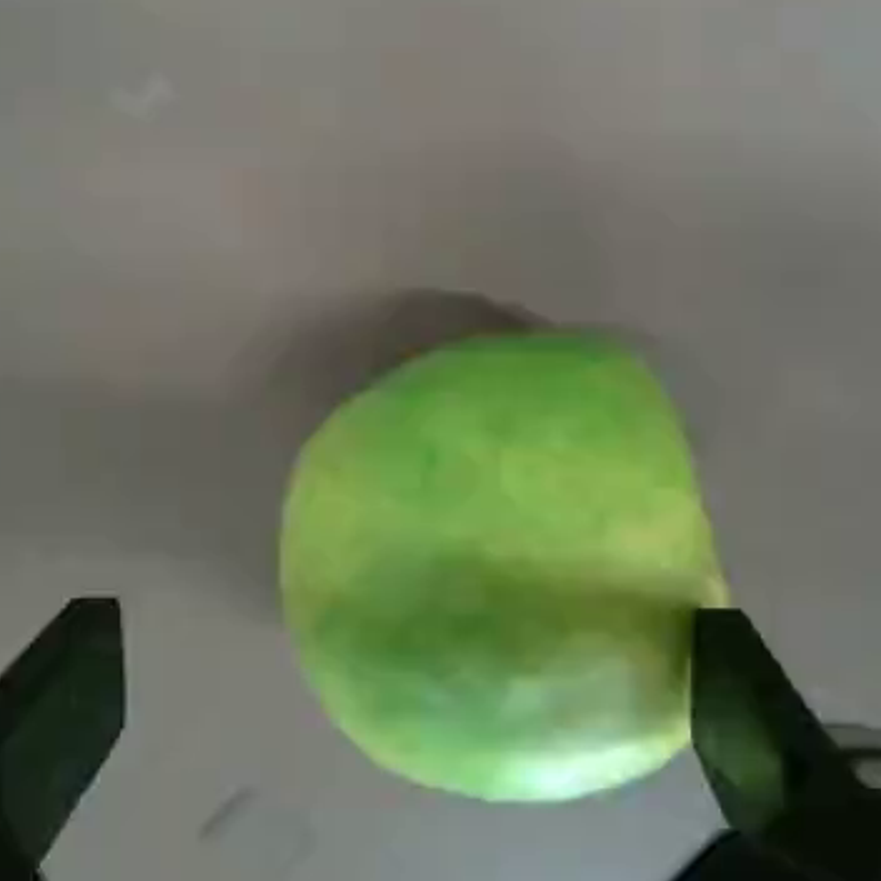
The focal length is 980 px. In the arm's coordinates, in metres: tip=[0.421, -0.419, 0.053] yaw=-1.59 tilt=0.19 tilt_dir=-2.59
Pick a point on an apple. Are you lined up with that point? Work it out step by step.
Apple: pixel (501, 559)
Going straight down, the gripper lands at: (413, 616)
Offset right in the picture ≈ 0.013 m
Offset up in the picture ≈ 0.020 m
Picture right, in the arm's axes = (cos(yaw), sin(yaw)) = (cos(-1.59), sin(-1.59)) = (-0.019, -1.000)
Picture up, in the arm's axes = (-sin(yaw), cos(yaw)) = (1.000, -0.019)
Move = offset right · picture right + offset up · picture up = 0.013 · (-0.019, -1.000) + 0.020 · (1.000, -0.019) = (0.020, -0.013) m
Target = tip + move = (0.421, -0.419) + (0.020, -0.013) = (0.441, -0.432) m
Distance to move = √(0.020² + (-0.013)²) = 0.024 m
Lined up (within 0.02 m)? 0.024 ≥ 0.02, so no
